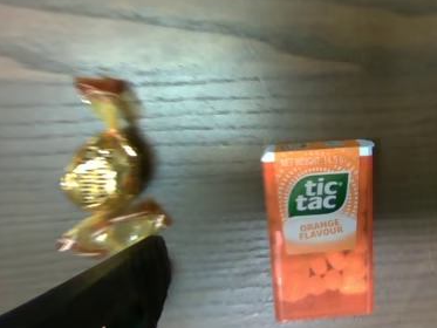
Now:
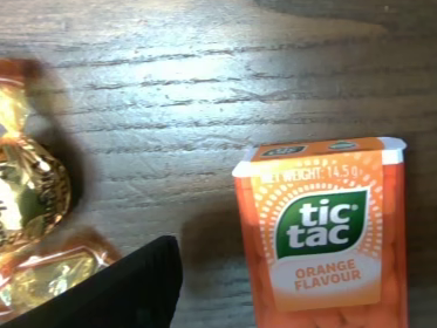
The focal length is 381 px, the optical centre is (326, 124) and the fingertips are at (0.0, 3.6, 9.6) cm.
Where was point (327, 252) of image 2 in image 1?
[321, 213]
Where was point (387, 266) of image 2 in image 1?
[360, 225]
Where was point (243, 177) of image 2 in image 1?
[268, 162]
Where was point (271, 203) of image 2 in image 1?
[286, 179]
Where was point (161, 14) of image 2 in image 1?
[212, 52]
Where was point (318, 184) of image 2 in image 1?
[317, 168]
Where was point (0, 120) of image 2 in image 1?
[104, 120]
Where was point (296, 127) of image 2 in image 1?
[301, 131]
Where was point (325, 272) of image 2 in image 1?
[319, 227]
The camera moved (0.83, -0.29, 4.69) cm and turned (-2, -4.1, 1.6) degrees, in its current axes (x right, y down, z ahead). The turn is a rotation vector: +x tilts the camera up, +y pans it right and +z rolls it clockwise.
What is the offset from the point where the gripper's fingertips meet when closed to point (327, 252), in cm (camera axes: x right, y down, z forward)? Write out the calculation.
In image 1: (321, 213)
Lens distortion: small
Corrected for the turn = (321, 213) rotated by (2, 4.1, -1.6) degrees = (351, 199)
Shift in y = 199 - 252 = -53 px
Pixels from centre = 199 - 124 = 75 px
Depth = (focal length * move down - pixels from centre * move ahead) / shift = (381 * (-0.29) - 75 * 4.69) / (-53) = (-110.49 - 351.75) / (-53) = -462.24 / (-53) = 8.7 cm
Right of the camera = (x - centre x) * depth / focal length = (327 - 326) * 8.7 / 381 = 0.0 cm
Down from the camera = (y - centre y) * depth / focal length = (252 - 124) * 8.7 / 381 = 2.9 cm
From the fingertips = (right, down, depth) - fingertips = (0.0, 2.9, 8.7) - (0.0, 3.6, 9.6) = (0.0, -0.7, -0.9) cm
Between the fingers? yes
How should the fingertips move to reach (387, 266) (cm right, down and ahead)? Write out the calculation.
In image 1: (360, 225)
Lens distortion: small
Corrected for the turn = (360, 225) rotated by (2, 4.1, -1.6) degrees = (390, 210)
Shift in y = 210 - 266 = -56 px
Pixels from centre = 210 - 124 = 86 px
Depth = (focal length * move down - pixels from centre * move ahead) / shift = (381 * (-0.29) - 86 * 4.69) / (-56) = (-110.49 - 403.34) / (-56) = -513.83 / (-56) = 9.2 cm
Right of the camera = (x - centre x) * depth / focal length = (387 - 326) * 9.2 / 381 = 1.5 cm
Down from the camera = (y - centre y) * depth / focal length = (266 - 124) * 9.2 / 381 = 3.4 cm
From the fingertips = (right, down, depth) - fingertips = (1.5, 3.4, 9.2) - (0.0, 3.6, 9.6) = (1.5, -0.2, -0.4) cm
Between the fingers? yes
